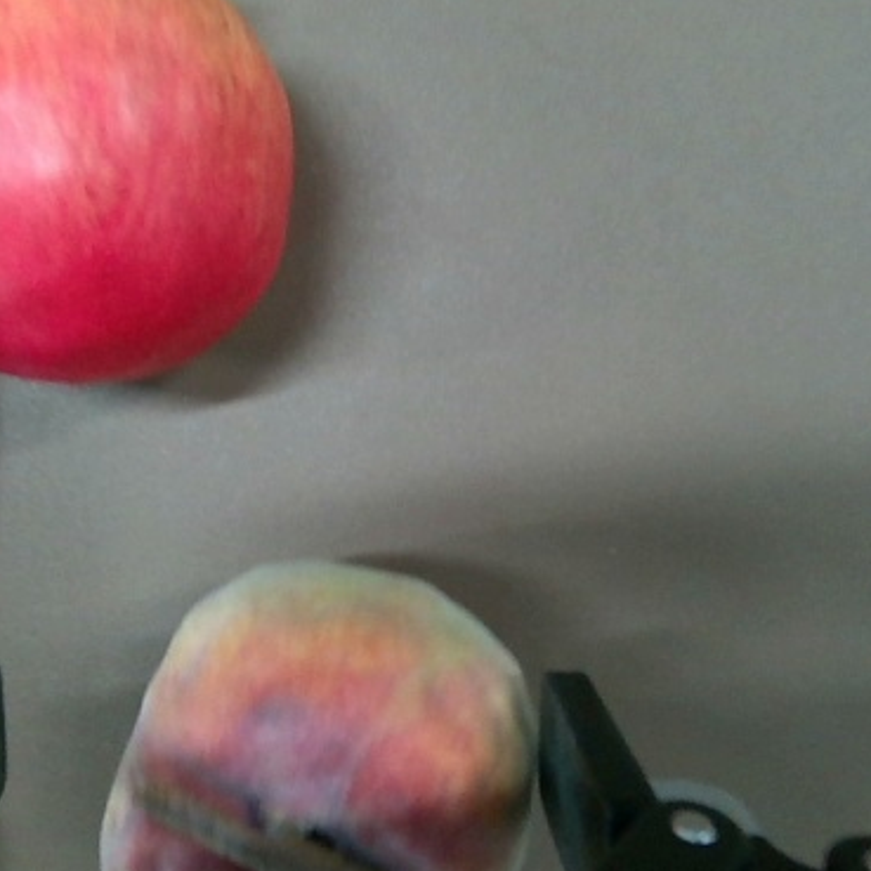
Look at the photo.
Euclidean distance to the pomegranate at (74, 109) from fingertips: 105 millimeters
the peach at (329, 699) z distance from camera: 136 millimeters
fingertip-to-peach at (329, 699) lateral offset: right: 9 millimeters
